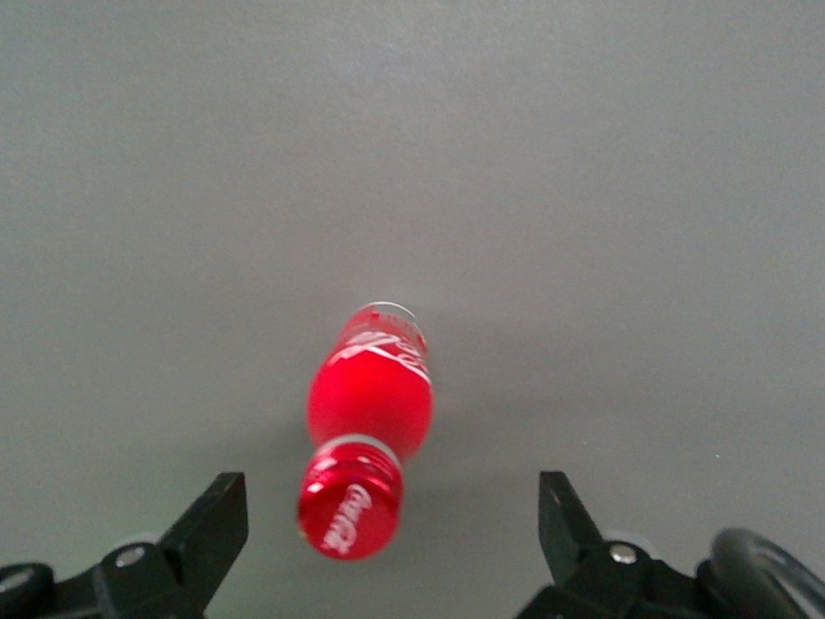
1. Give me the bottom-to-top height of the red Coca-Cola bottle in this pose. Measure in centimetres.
It's 19.3 centimetres tall.
